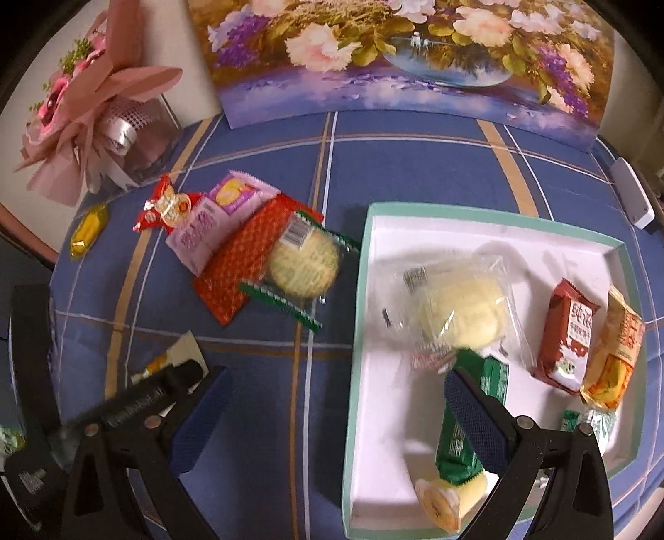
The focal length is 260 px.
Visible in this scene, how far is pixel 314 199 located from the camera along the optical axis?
0.733 feet

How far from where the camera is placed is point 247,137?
0.283m

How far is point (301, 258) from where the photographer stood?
175 mm

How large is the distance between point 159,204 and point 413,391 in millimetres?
272

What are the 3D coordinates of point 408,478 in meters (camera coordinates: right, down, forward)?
(0.049, 0.125, 0.134)

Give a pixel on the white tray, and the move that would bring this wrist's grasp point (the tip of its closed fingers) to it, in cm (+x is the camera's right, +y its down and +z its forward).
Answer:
(498, 224), offset (13.1, -9.1, 4.2)

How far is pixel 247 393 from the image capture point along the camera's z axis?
0.171 meters

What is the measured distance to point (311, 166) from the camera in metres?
0.240

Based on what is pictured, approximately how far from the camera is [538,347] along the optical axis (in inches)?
5.82

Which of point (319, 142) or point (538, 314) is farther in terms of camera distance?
point (319, 142)

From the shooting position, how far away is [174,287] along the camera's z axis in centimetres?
21.4

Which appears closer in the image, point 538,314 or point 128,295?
point 538,314

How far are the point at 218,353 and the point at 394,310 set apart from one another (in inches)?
5.47

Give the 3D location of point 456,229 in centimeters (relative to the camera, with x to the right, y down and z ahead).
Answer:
(9.7, -5.1, 18.4)

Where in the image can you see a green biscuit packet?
(461, 440)

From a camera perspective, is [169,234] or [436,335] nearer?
[436,335]

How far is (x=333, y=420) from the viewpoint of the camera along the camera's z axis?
15.8cm

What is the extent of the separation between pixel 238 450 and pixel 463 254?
23.1 centimetres

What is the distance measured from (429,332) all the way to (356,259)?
0.290ft
